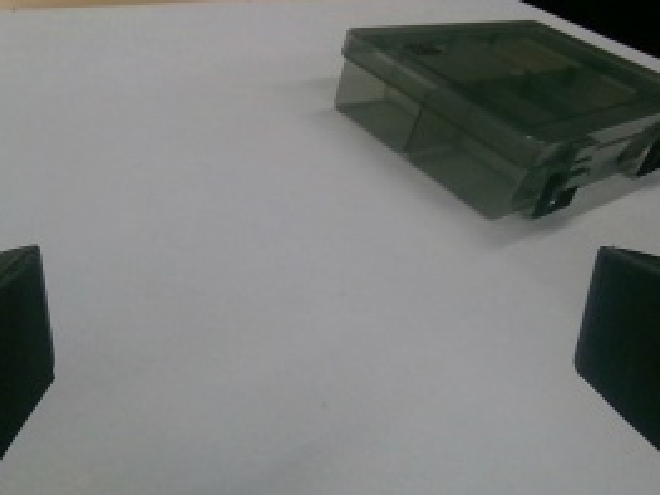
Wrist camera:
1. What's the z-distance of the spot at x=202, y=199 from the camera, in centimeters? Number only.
23.7
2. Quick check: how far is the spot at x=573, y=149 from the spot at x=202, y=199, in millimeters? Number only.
178
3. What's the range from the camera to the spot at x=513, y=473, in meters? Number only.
0.172
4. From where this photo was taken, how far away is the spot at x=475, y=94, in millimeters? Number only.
288
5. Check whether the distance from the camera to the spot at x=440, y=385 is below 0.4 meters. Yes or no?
Yes.
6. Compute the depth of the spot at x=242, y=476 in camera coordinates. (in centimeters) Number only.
14.5
